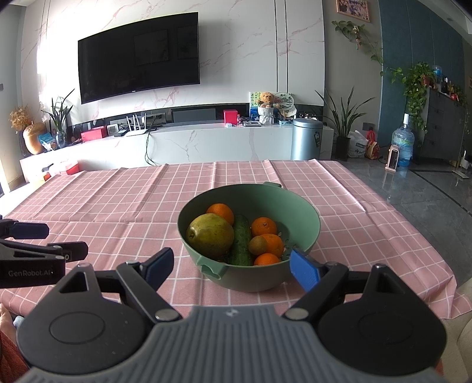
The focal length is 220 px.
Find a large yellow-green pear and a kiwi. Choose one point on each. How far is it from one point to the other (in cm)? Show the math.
Large yellow-green pear: at (210, 235), depth ≈ 27.0 cm
Kiwi: at (257, 244), depth ≈ 28.7 cm
Offset in the image plane ≈ 6.2 cm
Depth offset = 28.7 - 27.0 = 1.7 cm
Distance = √(offset in the image plane² + depth offset²) = √(6.2² + 1.7²) = 6.4 cm
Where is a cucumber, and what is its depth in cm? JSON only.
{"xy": [242, 240], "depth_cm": 31.2}
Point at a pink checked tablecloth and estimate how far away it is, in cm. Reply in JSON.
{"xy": [118, 203], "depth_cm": 49.0}
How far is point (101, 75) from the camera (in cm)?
151.3
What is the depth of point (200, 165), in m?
0.694
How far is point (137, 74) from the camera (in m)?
1.564
